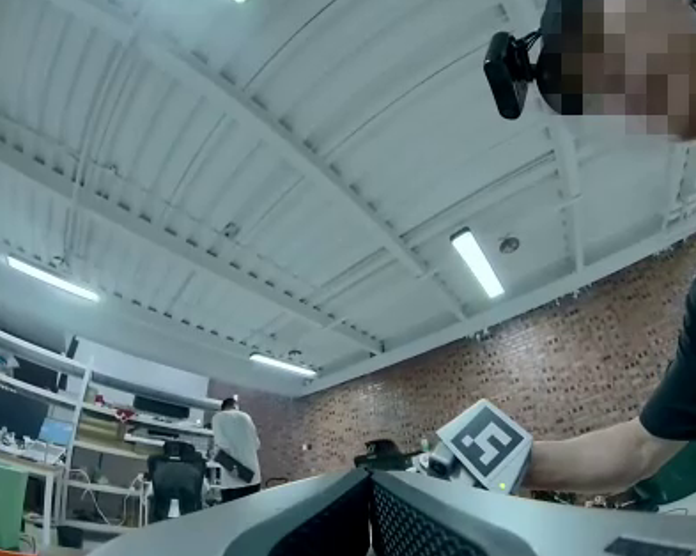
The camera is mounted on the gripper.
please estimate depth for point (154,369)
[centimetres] 395.5 centimetres
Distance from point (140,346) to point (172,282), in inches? 62.4 inches
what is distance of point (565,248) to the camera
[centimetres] 275.4 centimetres
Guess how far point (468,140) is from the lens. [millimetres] 1932 millimetres
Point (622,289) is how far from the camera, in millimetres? 2370 millimetres
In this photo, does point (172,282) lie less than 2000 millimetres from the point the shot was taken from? no
